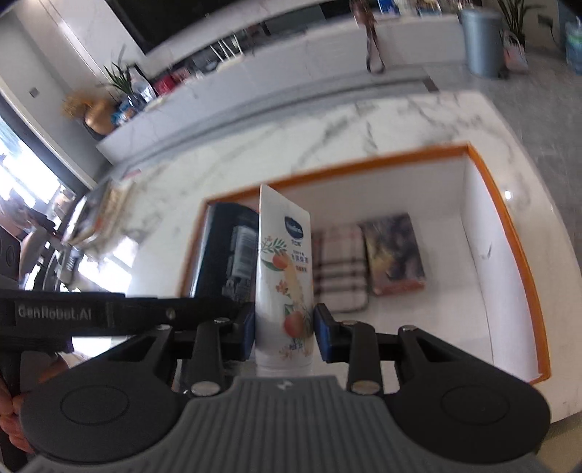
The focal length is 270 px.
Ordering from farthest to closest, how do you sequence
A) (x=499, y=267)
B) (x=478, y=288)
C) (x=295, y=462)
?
1. (x=478, y=288)
2. (x=499, y=267)
3. (x=295, y=462)

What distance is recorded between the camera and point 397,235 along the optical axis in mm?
283

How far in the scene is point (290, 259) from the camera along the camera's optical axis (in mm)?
140

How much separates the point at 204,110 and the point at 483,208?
1995 mm

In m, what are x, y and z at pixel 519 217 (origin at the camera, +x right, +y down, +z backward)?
(0.294, -0.035, -0.250)

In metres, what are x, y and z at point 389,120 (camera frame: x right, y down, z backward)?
(0.183, -0.225, -0.431)

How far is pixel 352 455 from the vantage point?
0.035 m

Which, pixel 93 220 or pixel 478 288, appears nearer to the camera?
pixel 478 288

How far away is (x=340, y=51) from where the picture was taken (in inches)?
50.29

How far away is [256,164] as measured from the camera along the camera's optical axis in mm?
498

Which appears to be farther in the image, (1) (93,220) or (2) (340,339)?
(1) (93,220)

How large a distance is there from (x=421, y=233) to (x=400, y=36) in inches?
58.63

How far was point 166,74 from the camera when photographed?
172.3 centimetres

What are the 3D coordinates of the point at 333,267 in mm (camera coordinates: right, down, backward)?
(51, 25, -298)

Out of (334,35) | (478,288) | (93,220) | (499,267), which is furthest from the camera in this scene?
(334,35)

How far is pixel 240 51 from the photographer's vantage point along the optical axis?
1471 millimetres

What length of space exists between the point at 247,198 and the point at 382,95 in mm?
1245

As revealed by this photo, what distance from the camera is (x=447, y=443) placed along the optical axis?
34 millimetres

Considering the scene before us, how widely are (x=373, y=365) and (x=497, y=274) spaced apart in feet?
0.642

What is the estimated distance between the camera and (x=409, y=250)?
0.269 metres

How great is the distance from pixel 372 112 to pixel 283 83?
133.7cm

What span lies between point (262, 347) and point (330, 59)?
5.564 feet

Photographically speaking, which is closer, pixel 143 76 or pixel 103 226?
pixel 103 226
